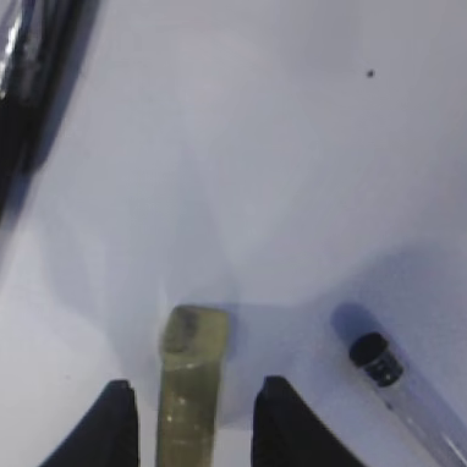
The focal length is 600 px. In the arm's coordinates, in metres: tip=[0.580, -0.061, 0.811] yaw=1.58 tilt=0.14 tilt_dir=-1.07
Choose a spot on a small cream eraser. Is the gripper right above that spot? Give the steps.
Small cream eraser: pixel (192, 404)
Spot straight below the gripper: (191, 396)
Offset right in the image ≈ 0.001 m
Offset up in the image ≈ 0.003 m
Image right, in the arm's axes = (cos(yaw), sin(yaw)) = (cos(1.58), sin(1.58)) = (-0.009, 1.000)
Image up, in the arm's axes = (-sin(yaw), cos(yaw)) = (-1.000, -0.009)
Move = offset right * image right + offset up * image up = 0.001 * (-0.009, 1.000) + 0.003 * (-1.000, -0.009) = (-0.003, 0.001) m
New position = tip + move = (0.580, -0.061) + (-0.003, 0.001) = (0.577, -0.060) m
Distance to move = sqrt((-0.003)^2 + 0.001^2) = 0.003 m
Lined up (within 0.02 m)? 0.003 < 0.02, so yes
